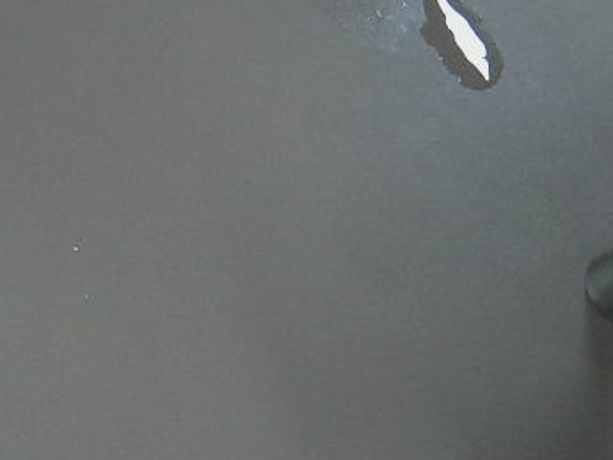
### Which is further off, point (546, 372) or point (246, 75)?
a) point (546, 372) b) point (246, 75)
b

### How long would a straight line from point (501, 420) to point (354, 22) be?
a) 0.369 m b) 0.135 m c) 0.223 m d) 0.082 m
c

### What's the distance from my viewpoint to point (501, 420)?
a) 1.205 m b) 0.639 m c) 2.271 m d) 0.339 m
d

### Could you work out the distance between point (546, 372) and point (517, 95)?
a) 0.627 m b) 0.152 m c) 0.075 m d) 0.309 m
b

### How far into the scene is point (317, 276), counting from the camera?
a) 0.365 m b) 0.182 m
a

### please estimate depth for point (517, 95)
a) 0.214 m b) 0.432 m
b

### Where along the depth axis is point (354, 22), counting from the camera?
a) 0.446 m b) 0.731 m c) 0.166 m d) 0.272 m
a

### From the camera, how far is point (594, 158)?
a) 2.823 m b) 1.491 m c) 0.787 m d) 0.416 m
d

